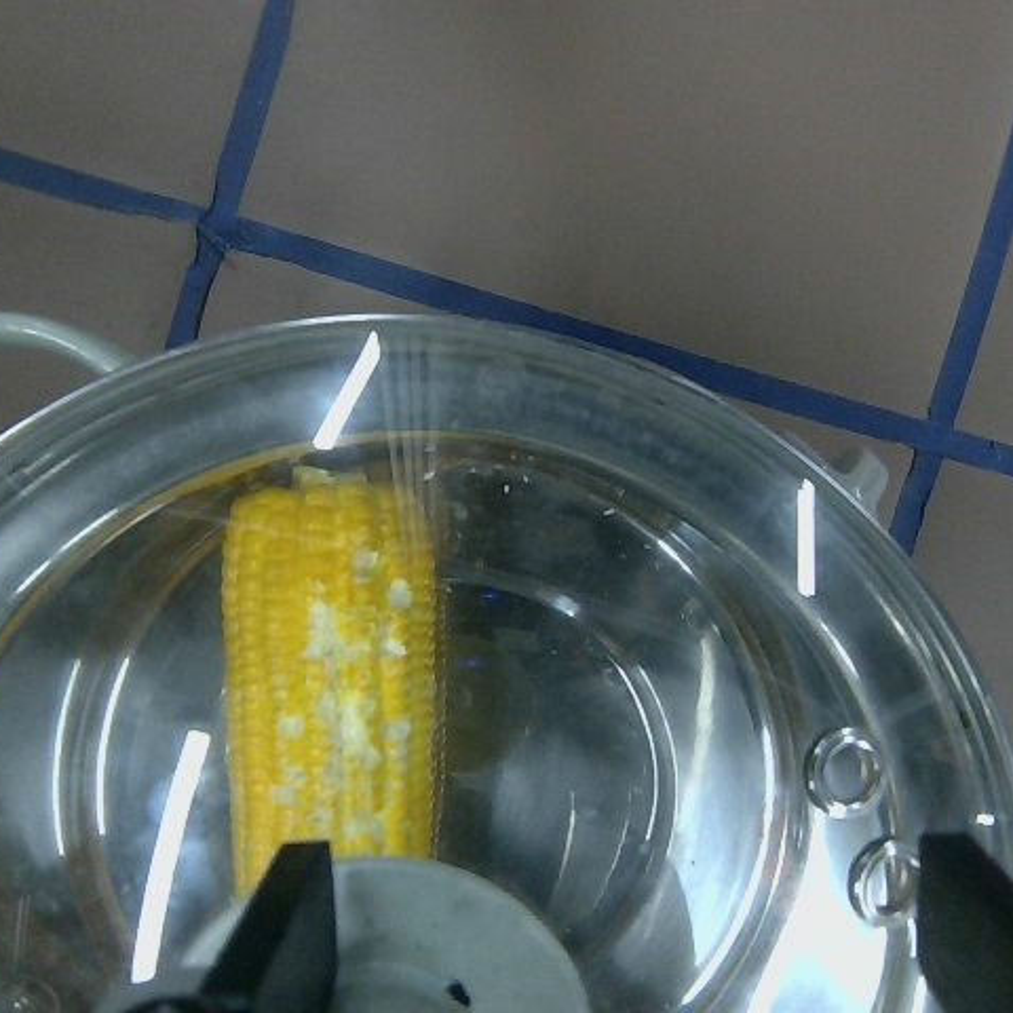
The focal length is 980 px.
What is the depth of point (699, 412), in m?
0.182
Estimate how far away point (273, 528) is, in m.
0.210
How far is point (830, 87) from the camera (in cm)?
31.2
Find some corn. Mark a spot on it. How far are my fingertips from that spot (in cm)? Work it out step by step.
Where the fingertips would meet: pixel (618, 859), depth ≈ 16.0 cm
Corn: pixel (328, 564), depth ≈ 21.1 cm
Ahead = object depth - fingertip depth = 21.1 - 16.0 = 5.1 cm
Right of the fingertips ≈ -5.9 cm
Down from the fingertips ≈ -4.5 cm
Distance = √(ahead² + right² + down²) = √(5.1² + (-5.9)² + (-4.5)²) = 9.0 cm
